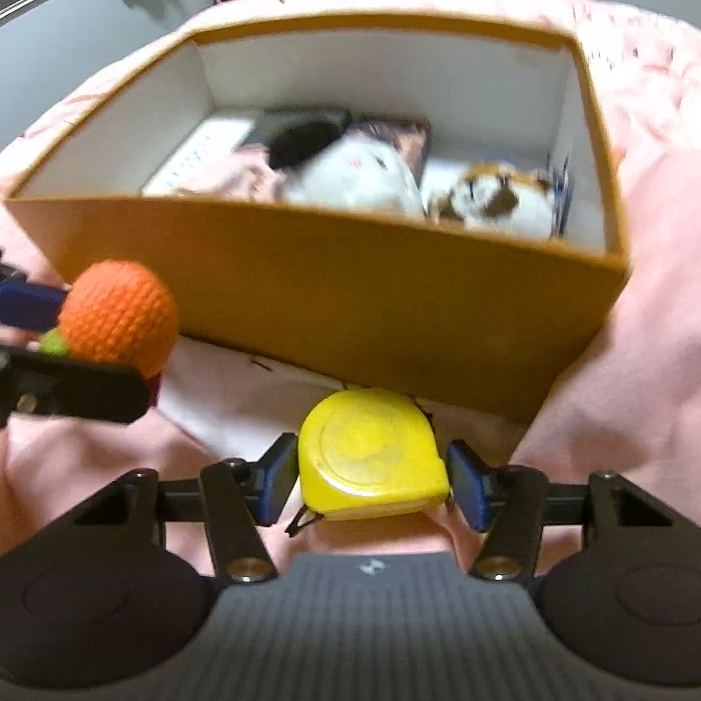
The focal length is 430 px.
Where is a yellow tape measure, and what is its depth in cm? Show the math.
Location: (374, 452)
Edges: (298, 462), (436, 444)
Size in pixels = sqrt((436 - 298)^2 + (462 - 444)^2) = 139 px
Physical size ≈ 4.5 cm
Distance from the camera = focal length * physical size / size in pixels = 430 * 4.5 / 139 = 13.9 cm
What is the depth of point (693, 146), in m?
0.287
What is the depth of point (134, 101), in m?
0.230
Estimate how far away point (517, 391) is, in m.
0.174
